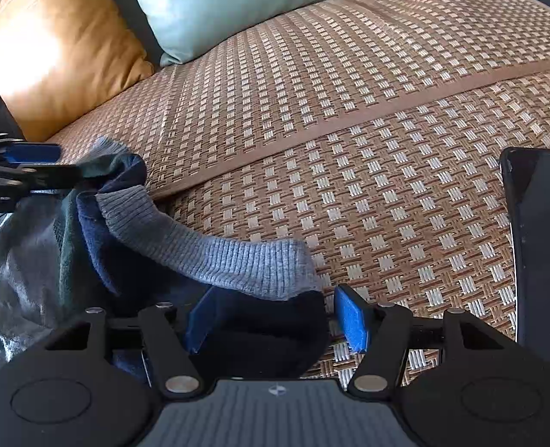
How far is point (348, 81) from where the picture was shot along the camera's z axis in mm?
275

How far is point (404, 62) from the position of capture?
26.2 centimetres

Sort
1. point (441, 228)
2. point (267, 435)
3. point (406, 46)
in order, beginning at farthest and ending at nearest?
point (406, 46) > point (441, 228) > point (267, 435)

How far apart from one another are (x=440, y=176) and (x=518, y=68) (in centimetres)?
16.6

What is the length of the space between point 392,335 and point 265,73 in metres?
0.333

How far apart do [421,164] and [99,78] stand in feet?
1.879

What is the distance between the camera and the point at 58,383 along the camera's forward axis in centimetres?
4.9

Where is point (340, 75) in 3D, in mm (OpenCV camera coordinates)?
(64, -145, 284)

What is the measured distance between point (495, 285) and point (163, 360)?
6.40 inches

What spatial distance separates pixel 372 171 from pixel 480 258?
3.73 inches

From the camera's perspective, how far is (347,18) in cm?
35.8

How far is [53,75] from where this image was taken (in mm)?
468

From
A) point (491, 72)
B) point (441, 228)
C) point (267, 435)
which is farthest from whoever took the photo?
point (491, 72)

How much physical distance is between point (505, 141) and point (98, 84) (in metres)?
0.631

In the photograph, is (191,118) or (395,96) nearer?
(395,96)

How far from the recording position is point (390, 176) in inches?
7.98

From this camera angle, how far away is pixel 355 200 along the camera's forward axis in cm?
20.4

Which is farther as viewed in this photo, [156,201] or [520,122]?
[156,201]

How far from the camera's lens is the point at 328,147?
239mm

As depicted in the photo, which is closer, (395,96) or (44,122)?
(395,96)

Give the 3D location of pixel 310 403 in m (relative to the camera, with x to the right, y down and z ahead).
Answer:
(0.006, 0.034, 0.053)

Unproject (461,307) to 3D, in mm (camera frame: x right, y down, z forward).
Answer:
(98, 44, 143)

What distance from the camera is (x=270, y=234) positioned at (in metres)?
0.215
